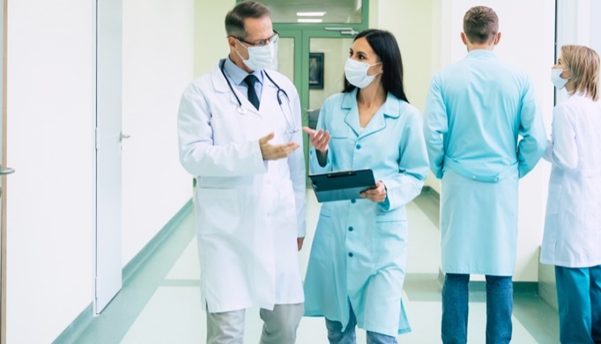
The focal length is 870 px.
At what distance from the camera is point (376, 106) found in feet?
9.97

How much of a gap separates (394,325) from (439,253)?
13.7 ft

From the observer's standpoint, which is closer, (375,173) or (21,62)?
(375,173)

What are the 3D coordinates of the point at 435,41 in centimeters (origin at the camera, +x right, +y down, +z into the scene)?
(162, -156, 1048)

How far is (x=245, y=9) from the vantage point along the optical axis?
294 cm

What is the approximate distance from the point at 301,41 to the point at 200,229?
9.43 metres

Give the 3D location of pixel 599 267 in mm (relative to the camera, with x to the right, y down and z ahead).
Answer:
(1326, 426, 3893)

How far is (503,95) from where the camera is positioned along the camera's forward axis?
3736 millimetres

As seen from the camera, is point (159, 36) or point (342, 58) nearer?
point (159, 36)

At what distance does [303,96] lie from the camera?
12217 millimetres

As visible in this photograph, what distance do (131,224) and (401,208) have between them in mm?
3406

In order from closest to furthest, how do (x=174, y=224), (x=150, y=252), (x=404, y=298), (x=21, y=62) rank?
(x=21, y=62) → (x=404, y=298) → (x=150, y=252) → (x=174, y=224)

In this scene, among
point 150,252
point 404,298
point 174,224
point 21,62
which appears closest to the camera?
point 21,62

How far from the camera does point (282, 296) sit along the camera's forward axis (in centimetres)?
296

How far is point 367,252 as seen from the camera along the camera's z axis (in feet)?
9.50

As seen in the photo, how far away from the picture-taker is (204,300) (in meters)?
2.89

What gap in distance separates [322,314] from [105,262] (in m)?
2.31

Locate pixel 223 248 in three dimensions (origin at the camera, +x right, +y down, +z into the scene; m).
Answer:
(-0.25, 0.25, 2.86)

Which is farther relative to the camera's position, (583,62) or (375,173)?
(583,62)

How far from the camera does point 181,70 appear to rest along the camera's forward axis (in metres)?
8.98

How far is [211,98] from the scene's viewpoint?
2900 mm

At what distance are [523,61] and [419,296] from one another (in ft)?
5.19

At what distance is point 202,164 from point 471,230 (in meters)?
1.54
